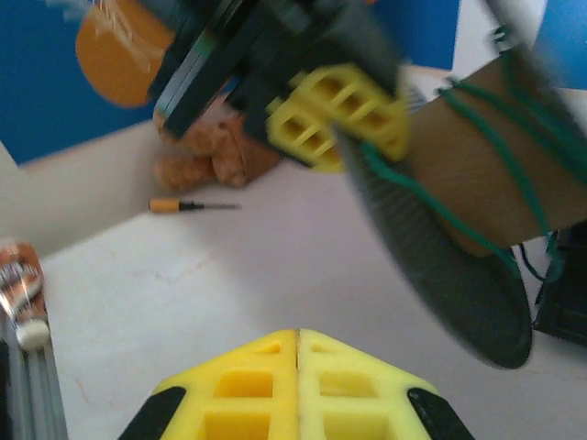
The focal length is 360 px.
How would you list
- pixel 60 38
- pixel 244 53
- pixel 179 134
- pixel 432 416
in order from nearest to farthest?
pixel 432 416 < pixel 244 53 < pixel 179 134 < pixel 60 38

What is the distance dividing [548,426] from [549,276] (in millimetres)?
124

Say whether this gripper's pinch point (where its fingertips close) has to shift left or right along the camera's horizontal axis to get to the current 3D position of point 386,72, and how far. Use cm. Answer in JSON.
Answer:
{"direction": "right", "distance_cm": 3.2}

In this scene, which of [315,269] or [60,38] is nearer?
[315,269]

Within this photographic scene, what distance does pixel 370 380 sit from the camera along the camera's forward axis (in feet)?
0.229

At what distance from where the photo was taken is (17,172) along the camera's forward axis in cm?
54.9

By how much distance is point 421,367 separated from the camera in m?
0.340

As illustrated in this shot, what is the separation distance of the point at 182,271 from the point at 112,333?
0.375 ft

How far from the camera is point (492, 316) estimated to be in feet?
0.517

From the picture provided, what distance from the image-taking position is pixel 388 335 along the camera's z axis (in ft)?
1.224

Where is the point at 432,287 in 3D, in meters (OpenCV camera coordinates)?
(0.052, 0.025, 0.132)

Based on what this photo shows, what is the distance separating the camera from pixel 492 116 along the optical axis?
0.149 metres

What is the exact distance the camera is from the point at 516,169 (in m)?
0.147

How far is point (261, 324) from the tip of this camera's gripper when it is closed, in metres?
0.327

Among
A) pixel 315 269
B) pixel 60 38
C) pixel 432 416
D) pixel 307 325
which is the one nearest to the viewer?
pixel 432 416

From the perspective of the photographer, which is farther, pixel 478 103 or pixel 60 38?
pixel 60 38

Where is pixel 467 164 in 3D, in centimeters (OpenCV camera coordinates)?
(7.6, -2.4, 15.5)

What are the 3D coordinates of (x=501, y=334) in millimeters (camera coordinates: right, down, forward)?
(92, 50, 157)

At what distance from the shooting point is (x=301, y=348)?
7.9 cm

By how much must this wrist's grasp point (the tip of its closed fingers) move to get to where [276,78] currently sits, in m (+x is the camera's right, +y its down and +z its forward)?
(-0.006, -0.081, 0.027)

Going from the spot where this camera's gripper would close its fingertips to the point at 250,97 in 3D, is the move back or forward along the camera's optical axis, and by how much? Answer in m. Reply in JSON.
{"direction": "forward", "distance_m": 0.035}

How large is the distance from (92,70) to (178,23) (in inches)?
21.07

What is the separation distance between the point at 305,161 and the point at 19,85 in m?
0.555

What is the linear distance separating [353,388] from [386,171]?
9.3cm

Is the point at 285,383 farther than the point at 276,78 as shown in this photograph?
No

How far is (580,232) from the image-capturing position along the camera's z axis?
0.350 meters
